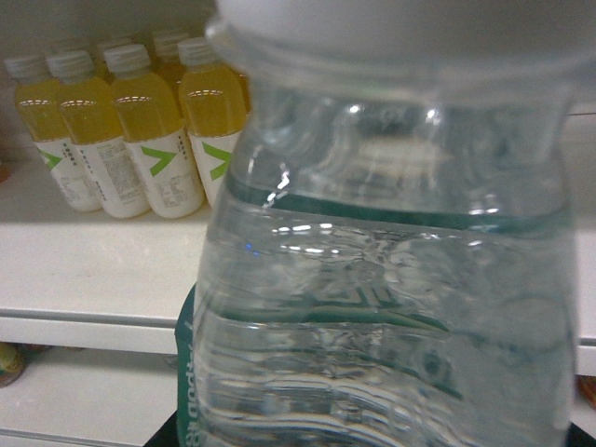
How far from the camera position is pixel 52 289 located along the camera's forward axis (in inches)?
14.42

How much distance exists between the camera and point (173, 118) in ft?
1.254

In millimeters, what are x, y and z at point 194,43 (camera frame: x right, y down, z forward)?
(-102, -175, 341)

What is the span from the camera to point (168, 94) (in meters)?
0.372

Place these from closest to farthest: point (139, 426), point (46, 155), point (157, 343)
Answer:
point (157, 343), point (46, 155), point (139, 426)

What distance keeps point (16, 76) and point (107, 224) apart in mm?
180

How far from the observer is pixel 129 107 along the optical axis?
1.203 ft

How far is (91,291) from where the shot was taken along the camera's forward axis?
358 millimetres

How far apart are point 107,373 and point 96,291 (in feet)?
1.211

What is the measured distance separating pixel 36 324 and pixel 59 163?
0.193 meters

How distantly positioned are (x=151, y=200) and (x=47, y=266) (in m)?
0.128

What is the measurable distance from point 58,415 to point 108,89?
52.4cm

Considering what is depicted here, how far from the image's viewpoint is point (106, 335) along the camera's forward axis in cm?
33.3

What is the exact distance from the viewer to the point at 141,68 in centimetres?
36.2

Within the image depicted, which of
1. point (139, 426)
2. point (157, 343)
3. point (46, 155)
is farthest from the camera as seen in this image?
point (139, 426)

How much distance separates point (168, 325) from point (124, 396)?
38.4 centimetres

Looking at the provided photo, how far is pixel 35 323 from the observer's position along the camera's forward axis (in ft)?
1.123

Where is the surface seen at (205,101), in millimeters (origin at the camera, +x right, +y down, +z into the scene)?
(-94, -125, 352)

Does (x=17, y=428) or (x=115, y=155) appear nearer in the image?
(x=115, y=155)

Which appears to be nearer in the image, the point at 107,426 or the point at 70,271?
the point at 70,271

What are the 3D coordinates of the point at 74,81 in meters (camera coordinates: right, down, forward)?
(-0.236, -0.155, 0.377)

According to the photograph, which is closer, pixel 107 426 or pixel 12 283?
pixel 12 283

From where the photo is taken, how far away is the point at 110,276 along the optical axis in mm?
373
